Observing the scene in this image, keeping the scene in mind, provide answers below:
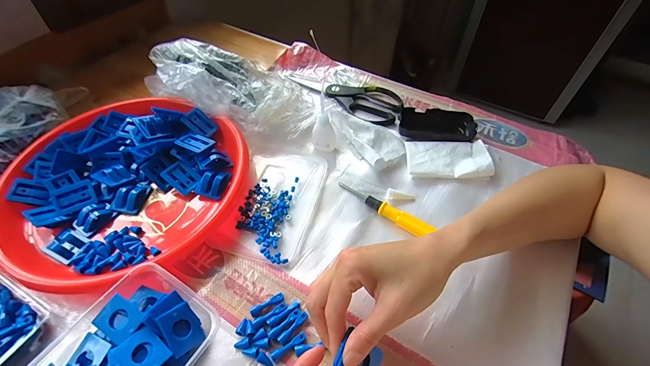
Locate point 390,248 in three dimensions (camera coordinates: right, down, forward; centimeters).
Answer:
(5.5, 5.5, 26.9)

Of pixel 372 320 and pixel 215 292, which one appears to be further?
pixel 215 292

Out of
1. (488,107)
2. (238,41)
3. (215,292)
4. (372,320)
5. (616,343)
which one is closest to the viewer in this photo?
(372,320)

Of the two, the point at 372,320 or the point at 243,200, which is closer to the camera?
the point at 372,320

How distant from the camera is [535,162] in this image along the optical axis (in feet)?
1.54

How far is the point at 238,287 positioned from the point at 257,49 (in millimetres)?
518

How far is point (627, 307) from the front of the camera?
1.11m

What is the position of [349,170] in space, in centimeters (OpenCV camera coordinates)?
(3.5, -1.8, 45.5)

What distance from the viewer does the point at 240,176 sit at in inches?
16.46

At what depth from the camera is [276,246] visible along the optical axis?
14.71 inches

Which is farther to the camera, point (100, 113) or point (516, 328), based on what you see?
point (100, 113)

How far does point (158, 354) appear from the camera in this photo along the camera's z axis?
0.28m

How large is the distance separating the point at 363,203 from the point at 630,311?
129.8 centimetres

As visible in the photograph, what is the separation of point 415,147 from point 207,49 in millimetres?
371

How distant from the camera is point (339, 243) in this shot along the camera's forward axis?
1.249ft

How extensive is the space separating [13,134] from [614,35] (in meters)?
2.60

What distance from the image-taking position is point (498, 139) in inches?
19.68

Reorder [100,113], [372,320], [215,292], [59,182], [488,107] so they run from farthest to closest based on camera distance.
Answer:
[488,107] > [100,113] > [59,182] > [215,292] > [372,320]

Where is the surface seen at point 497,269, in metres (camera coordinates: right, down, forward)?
(0.195, 0.098, 0.360)

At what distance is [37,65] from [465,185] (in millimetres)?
757

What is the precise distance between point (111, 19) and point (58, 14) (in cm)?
8.6

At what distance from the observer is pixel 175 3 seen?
2.458 feet

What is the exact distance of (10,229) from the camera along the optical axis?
365 mm
